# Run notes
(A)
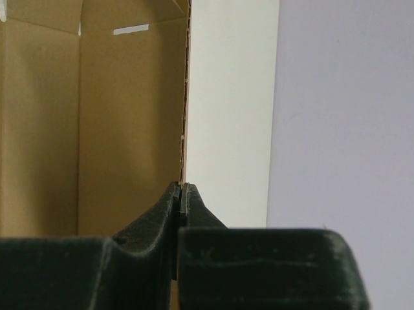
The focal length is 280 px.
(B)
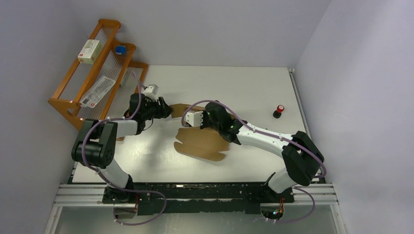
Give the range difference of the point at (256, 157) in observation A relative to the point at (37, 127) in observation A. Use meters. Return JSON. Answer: {"estimate_m": 0.342}
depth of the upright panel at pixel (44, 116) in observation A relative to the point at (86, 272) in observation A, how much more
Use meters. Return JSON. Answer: {"estimate_m": 0.162}
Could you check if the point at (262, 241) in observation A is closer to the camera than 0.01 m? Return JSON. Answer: {"estimate": false}
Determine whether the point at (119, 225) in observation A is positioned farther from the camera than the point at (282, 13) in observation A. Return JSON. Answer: {"estimate": false}
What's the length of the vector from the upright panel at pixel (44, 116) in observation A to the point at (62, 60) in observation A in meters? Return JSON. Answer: {"estimate_m": 0.043}
